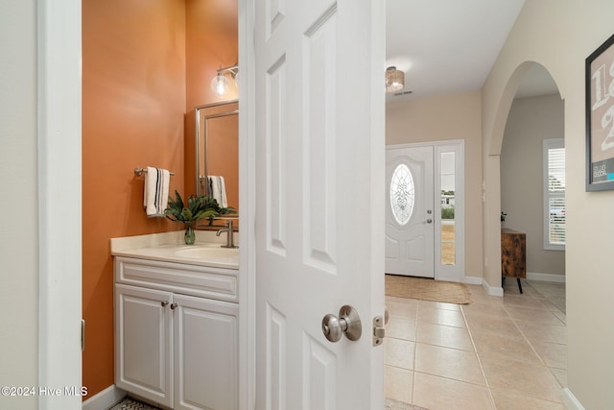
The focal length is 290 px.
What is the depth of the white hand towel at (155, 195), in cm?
198.4
